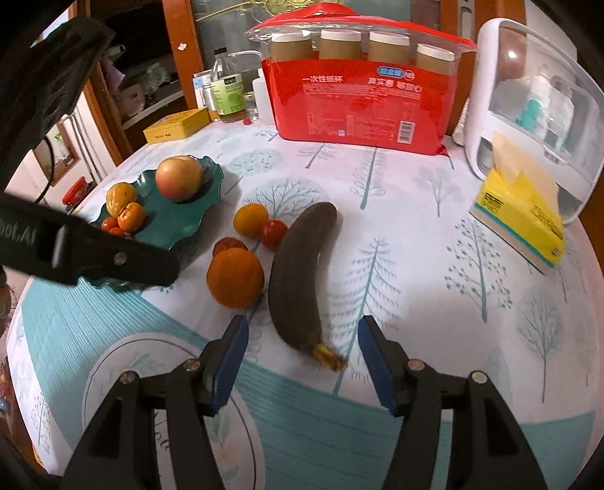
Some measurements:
Does the dark green scalloped plate @ (177, 214) lie farther from the camera than the blackened banana @ (299, 279)? Answer in JSON.
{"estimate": true}
Does the spot at (142, 153) lie farther from the camera than the spot at (159, 294)? Answer in JSON.
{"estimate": true}
Does the spot at (396, 187) lie farther from the camera than the spot at (133, 323)? Answer in JSON.
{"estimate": true}
Does the spot at (247, 138) lie farther from the camera than the spot at (287, 192)? Answer in JSON.
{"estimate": true}
What's the depth to the spot at (438, 140) (cm)? No need to be exact. Answer in JSON.
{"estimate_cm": 29}
How far apart are the spot at (438, 140) and the dark green scalloped plate @ (177, 214) in real space, point to point (cm)? No need to be exact. Answer in JSON.
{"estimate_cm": 40}
